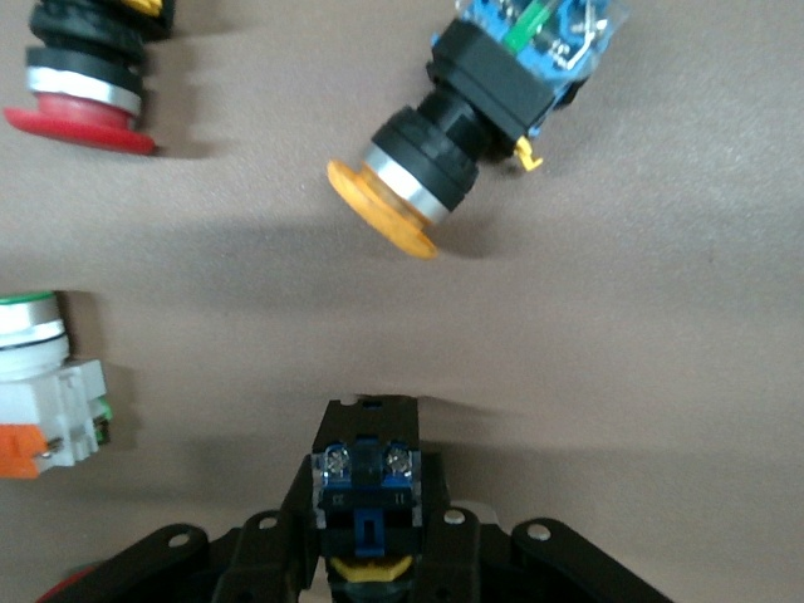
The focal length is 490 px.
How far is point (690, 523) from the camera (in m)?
0.15
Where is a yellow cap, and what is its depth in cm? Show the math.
Pixel: (364, 191)
Edge pixels: (330, 161), (435, 255)
Span in the image = √((435 - 330)² + (255 - 161)²) = 141 px
Actual span ≈ 3.7 cm
Distance from the camera = focal length × actual span / span in the image = 490 × 3.7 / 141 = 12.9 cm
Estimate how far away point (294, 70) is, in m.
0.15
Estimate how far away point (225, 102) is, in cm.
15.8
